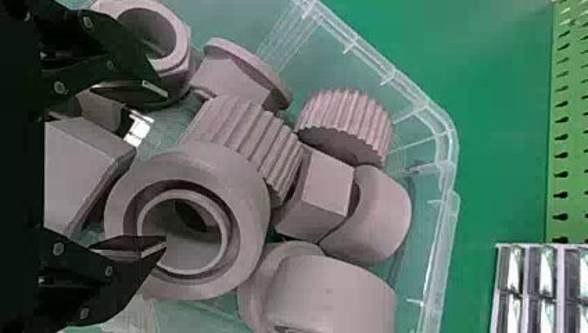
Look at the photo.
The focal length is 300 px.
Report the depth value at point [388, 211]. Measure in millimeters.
274 mm.
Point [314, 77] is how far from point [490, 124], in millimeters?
That's roughly 474 mm.
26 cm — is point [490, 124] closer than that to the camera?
no
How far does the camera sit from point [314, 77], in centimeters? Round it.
About 31 cm.
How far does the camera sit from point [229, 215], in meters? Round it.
Estimated at 0.19 m.
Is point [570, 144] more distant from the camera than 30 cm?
yes
